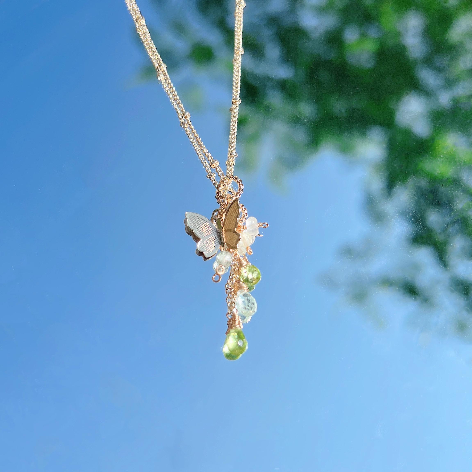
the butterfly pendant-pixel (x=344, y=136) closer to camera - The butterfly pendant
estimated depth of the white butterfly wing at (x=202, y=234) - 168 millimeters
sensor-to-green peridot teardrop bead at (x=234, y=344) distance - 162 millimeters
